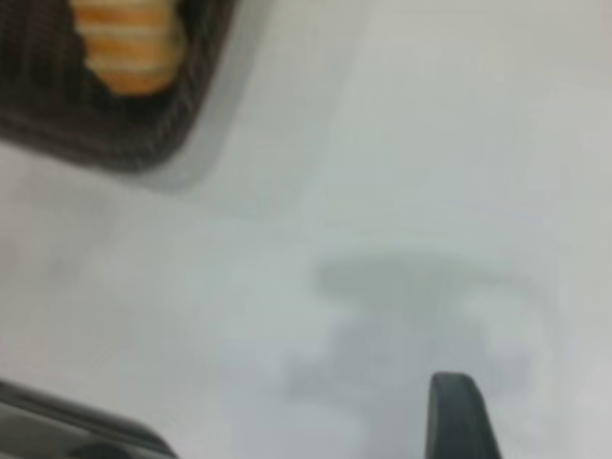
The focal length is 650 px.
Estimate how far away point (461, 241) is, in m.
0.450
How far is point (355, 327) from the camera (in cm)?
44.7
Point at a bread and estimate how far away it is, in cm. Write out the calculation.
Position in the image: (125, 41)
Endpoints: (84, 44), (185, 44)
Span in the image = 185 - 84 = 101 px
Physical span ≈ 5.7 cm
Depth = focal length * physical span / span in the image = 650 * 5.7 / 101 = 36.7 cm
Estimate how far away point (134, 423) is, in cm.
44.3
